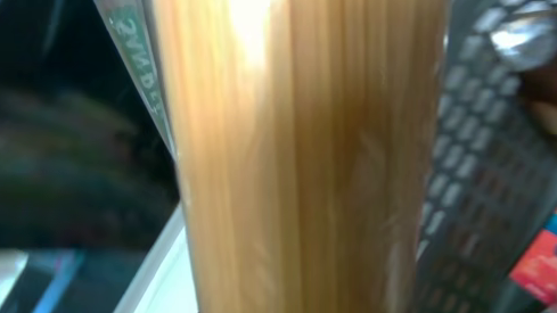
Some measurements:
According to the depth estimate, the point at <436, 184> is 387 mm from the camera.
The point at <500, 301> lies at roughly 422 mm from the camera.
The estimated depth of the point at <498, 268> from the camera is 423 mm.
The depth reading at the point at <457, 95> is 381 mm.
